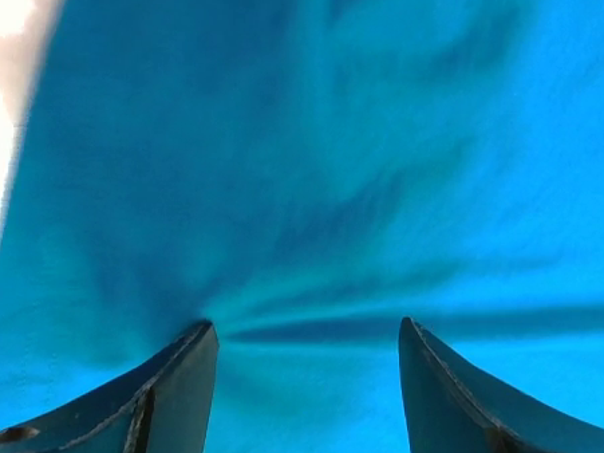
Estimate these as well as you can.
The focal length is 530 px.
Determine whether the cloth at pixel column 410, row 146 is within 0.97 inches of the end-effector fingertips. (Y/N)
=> N
